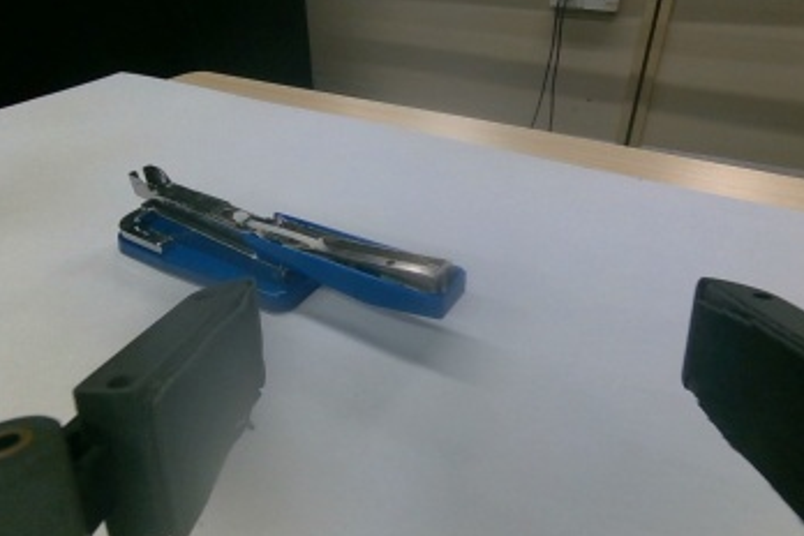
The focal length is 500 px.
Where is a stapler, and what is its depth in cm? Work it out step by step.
Position in the image: (204, 239)
Edge pixels: (271, 311), (300, 221)
Span in the image = √((300 - 271)² + (311 - 221)²) = 95 px
Real span ≈ 4.7 cm
Distance from the camera = focal length · real span / span in the image = 500 · 4.7 / 95 = 24.7 cm
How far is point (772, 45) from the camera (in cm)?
116.3
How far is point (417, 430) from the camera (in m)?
0.193
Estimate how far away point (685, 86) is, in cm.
128.9
